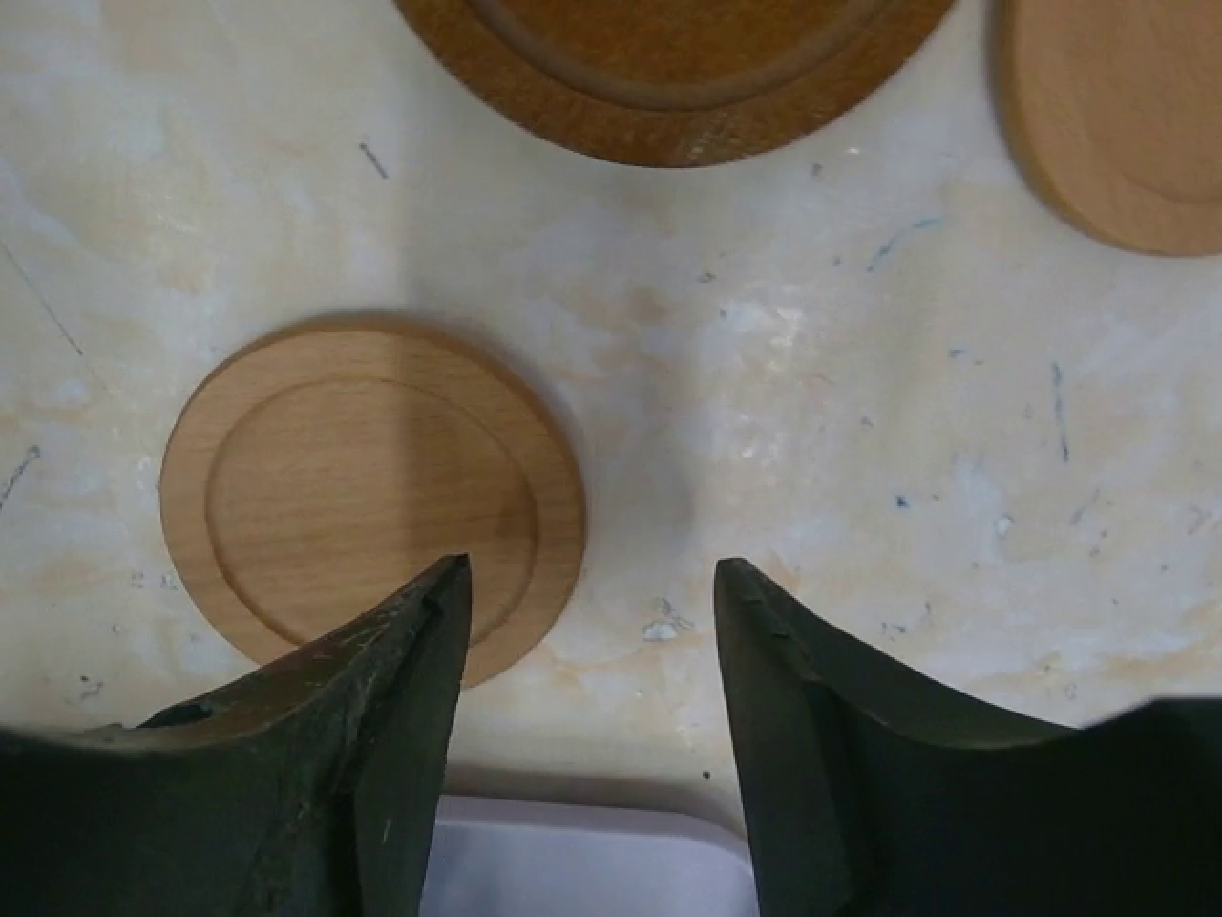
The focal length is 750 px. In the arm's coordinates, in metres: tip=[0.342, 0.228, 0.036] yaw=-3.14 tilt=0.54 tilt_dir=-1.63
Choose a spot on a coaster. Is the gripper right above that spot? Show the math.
Coaster: pixel (350, 453)
Spot straight below the gripper: (590, 534)
Gap right in the image ~ -0.049 m
Gap up in the image ~ 0.018 m
Image right, in the arm's axes = (cos(yaw), sin(yaw)) = (cos(-3.14), sin(-3.14)) = (-1.000, -0.002)
Image up, in the arm's axes = (-sin(yaw), cos(yaw)) = (0.002, -1.000)
Move = gap right * image right + gap up * image up = -0.049 * (-1.000, -0.002) + 0.018 * (0.002, -1.000) = (0.049, -0.018) m
Target = tip + move = (0.342, 0.228) + (0.049, -0.018) = (0.391, 0.210) m
Length of the move = sqrt(0.049**2 + (-0.018)**2) = 0.052 m
Lined up (within 0.02 m)? 0.052 >= 0.02, so no
